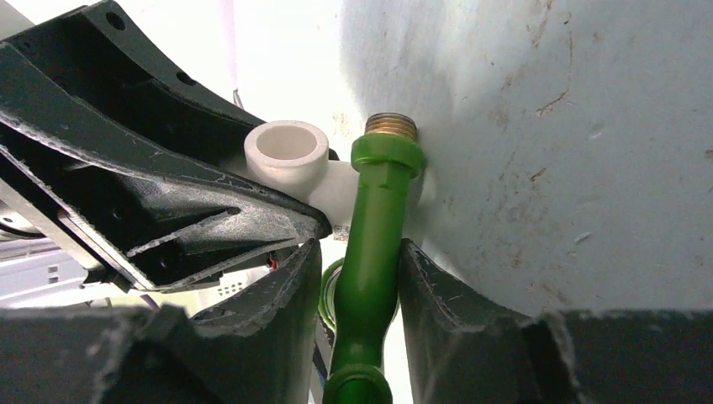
1. How far sideways must you move the gripper to be aligned with the white fitting at <290, 166>?
A. 2.5 cm to the right B. 2.5 cm to the left
B
2. What side-to-side motion aligns the claw with the green tap at <387, 155> in centimetres?
1.1 cm to the right
3. Give me the range from the camera to the white fitting at <290, 166>.
A. 39.8 cm B. 23.2 cm C. 13.6 cm D. 7.9 cm
C
4. What's the depth of the green tap at <387, 155> in this frame?
A. 12.8 cm B. 18.7 cm
A
